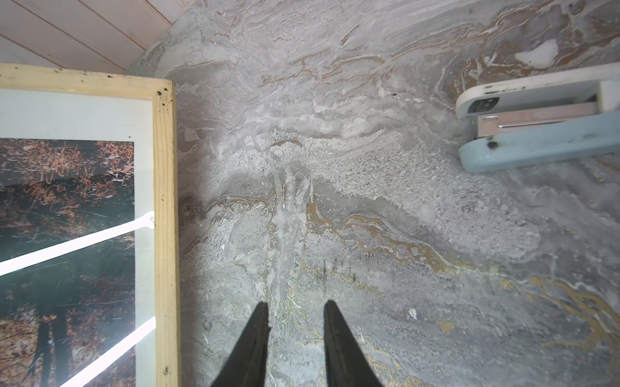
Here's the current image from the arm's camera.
Measured left/right from the fingertips, the strip seen at [52, 252] sits 8.8 in left.
The remaining forward travel before the fingers are even with the strip seen at [52, 252] is 3.8 in.
